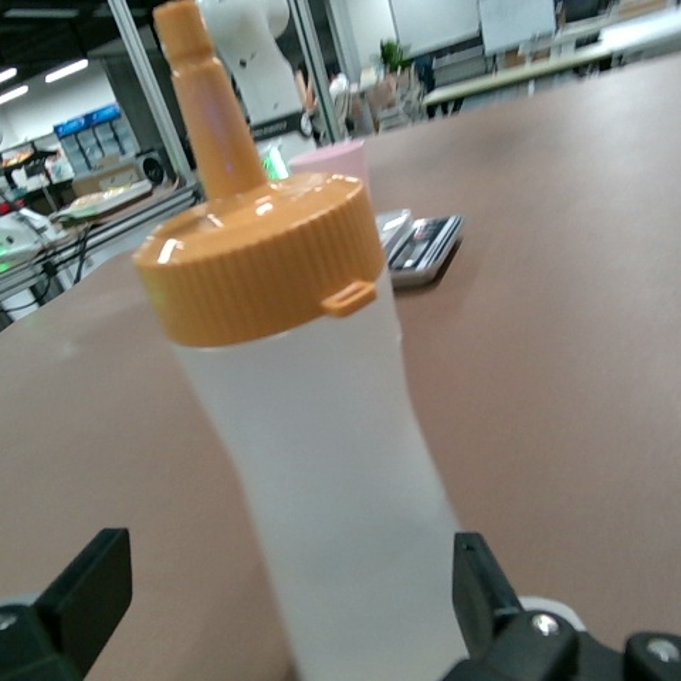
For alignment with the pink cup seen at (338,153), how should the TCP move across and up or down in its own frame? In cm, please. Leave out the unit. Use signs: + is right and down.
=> [1.9, -19.1]
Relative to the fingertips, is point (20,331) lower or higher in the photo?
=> higher
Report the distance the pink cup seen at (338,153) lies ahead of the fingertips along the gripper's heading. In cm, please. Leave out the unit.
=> 35.8
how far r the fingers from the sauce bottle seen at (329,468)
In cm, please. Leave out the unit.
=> 4.5
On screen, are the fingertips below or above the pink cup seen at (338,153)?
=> below
